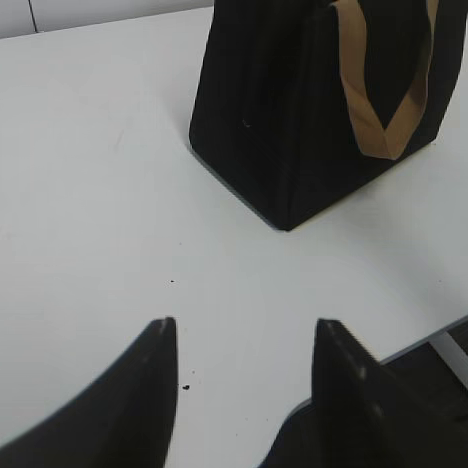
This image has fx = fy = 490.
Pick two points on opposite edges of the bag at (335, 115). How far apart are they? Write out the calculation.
Real size ≈ 26.5 cm
Edges: (193, 115), (443, 115)
Size in the image = 443 − 193 = 250 px
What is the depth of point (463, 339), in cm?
120.3
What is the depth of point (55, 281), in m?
0.392
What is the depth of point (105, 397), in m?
0.082
